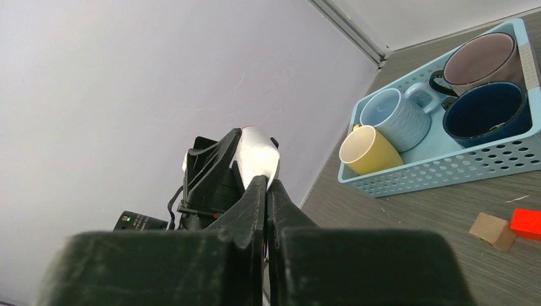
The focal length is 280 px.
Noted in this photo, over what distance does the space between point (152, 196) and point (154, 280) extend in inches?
28.12

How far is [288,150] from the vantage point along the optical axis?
2.587 feet

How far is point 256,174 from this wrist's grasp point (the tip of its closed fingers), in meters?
0.012

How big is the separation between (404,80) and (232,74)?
0.406m

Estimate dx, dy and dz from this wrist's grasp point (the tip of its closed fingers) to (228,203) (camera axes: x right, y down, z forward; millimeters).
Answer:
(-42, 35, 135)

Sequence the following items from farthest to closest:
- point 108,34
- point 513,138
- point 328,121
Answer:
point 328,121 → point 108,34 → point 513,138

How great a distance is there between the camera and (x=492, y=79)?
359 millimetres

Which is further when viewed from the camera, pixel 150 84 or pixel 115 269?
pixel 150 84

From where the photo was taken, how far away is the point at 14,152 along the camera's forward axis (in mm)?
575

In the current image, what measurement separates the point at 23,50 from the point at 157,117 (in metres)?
0.283

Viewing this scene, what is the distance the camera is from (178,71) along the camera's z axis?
66.4cm

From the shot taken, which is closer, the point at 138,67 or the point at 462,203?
the point at 462,203

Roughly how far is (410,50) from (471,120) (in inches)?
14.90

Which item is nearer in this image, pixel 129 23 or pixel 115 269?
pixel 115 269

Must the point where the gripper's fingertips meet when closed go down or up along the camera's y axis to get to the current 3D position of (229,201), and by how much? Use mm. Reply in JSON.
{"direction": "down", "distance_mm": 33}

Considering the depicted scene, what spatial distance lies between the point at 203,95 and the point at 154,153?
7.38 inches

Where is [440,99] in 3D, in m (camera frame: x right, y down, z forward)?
(0.303, -0.098, 0.492)

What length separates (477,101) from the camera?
1.223ft

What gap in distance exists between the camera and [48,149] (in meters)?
0.594

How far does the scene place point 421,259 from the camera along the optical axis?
0.032 metres

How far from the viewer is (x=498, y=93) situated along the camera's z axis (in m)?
0.350

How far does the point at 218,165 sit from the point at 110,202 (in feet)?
1.763

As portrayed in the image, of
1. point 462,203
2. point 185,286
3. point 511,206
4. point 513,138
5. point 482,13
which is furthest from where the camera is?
point 482,13

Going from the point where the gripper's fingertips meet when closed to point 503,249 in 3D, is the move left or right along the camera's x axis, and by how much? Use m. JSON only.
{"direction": "right", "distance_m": 0.271}

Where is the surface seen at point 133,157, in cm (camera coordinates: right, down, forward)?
(-33.1, 0.8, 65.4)

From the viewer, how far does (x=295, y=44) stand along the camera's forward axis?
755 millimetres

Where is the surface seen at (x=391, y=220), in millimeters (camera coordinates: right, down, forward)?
(205, 114, 472)
